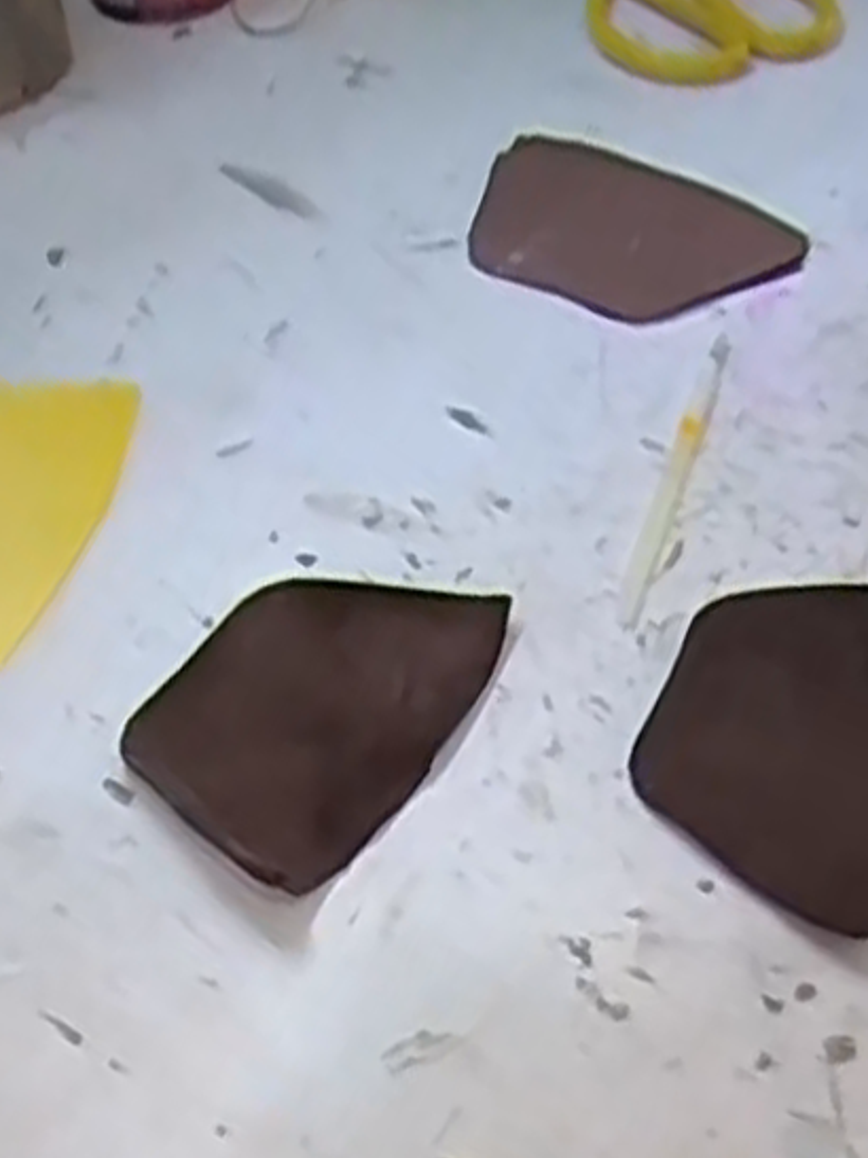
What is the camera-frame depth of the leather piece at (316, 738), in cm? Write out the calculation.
Opposite edges: (504, 594), (246, 874)
Physical size across the view ≈ 9.7 cm
Size in the image = √((504 − 246)² + (874 − 594)²) = 381 px
Focal length ≈ 1470 px
Depth = focal length × physical size / size in the image = 1470 × 9.7 / 381 = 37.4 cm
